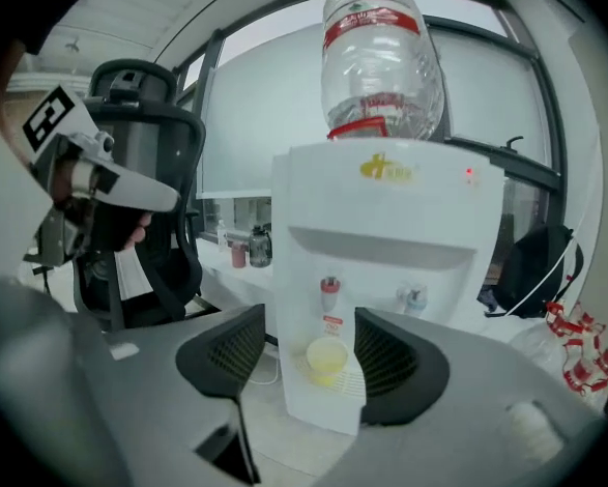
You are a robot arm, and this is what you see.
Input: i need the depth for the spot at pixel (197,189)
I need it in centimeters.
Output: 121
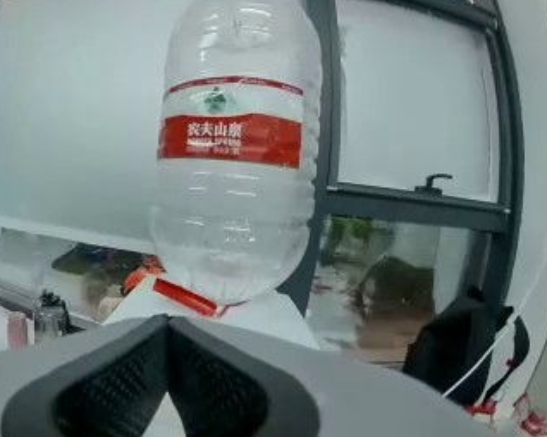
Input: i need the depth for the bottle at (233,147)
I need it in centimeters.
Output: 27
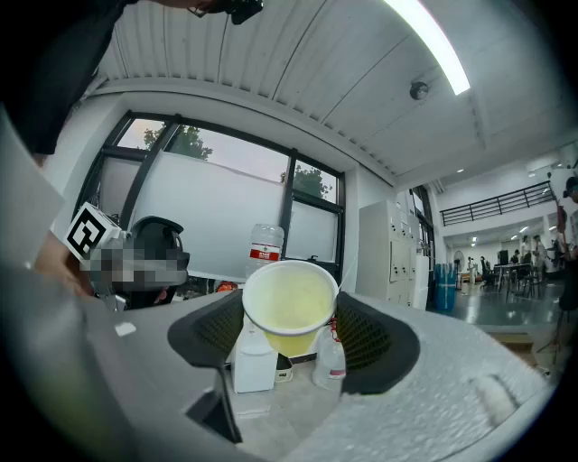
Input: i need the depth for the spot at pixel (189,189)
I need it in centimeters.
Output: 123
